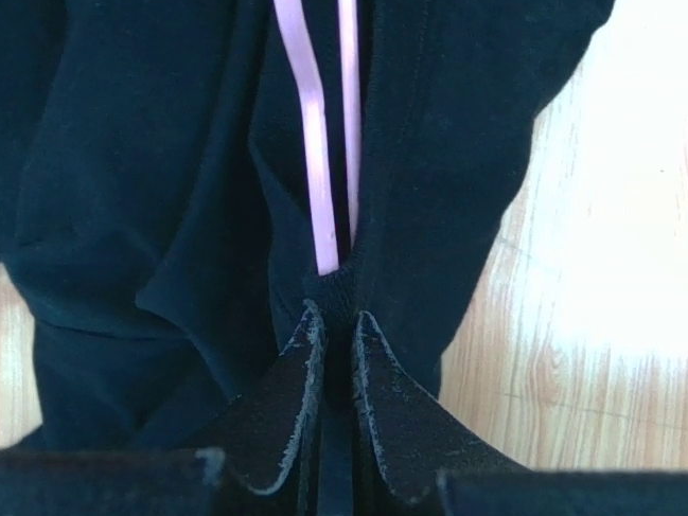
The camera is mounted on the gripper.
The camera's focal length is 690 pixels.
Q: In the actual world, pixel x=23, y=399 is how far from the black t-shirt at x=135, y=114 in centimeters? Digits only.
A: 15.3
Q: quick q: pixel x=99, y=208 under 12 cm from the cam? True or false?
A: False
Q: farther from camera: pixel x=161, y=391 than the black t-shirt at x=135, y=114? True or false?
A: True
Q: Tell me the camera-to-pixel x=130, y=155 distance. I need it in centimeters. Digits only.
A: 19.6
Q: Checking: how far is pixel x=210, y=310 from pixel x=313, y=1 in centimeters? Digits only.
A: 9.0
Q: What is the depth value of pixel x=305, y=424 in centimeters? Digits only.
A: 9.1
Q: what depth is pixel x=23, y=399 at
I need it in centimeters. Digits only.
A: 28.5
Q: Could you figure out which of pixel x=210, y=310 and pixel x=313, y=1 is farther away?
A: pixel x=210, y=310
